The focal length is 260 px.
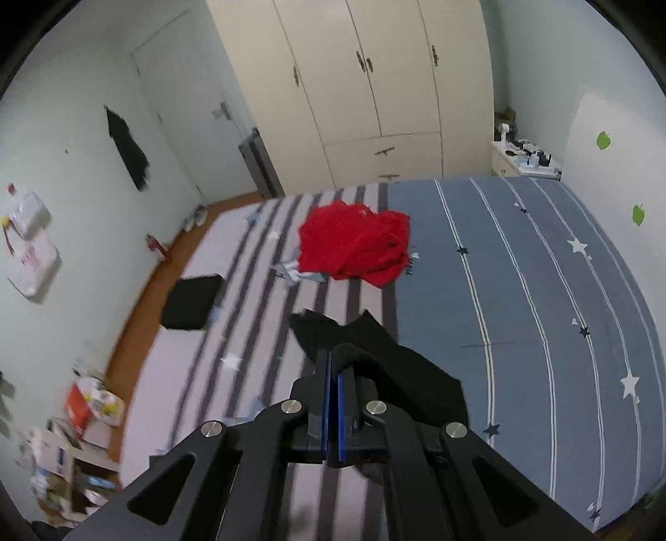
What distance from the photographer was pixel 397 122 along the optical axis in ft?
4.324

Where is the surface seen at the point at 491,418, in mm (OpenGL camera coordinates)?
(349, -285, -432)

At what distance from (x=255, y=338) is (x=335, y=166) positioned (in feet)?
4.433

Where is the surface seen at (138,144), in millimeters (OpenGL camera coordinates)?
(-1823, 1354, -1591)

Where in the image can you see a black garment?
(374, 357)

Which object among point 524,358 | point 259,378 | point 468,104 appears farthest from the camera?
point 468,104

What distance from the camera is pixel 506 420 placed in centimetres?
41.4

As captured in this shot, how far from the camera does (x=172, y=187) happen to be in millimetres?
2132

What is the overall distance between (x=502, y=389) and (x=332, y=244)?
2.148 ft

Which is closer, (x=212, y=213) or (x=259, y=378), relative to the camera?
(x=259, y=378)

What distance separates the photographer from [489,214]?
812 millimetres

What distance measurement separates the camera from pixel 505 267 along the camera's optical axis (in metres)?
0.655

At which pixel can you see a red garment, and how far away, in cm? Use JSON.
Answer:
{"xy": [359, 240], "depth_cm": 76.2}

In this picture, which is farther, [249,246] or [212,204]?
[212,204]

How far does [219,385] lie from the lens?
655 millimetres

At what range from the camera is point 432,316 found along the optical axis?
2.081 ft

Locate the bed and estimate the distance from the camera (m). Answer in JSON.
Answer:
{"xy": [541, 291], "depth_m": 0.568}

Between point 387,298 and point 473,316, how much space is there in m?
0.246

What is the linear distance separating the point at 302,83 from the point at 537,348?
169.7cm

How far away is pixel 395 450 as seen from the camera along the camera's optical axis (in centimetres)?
6.2
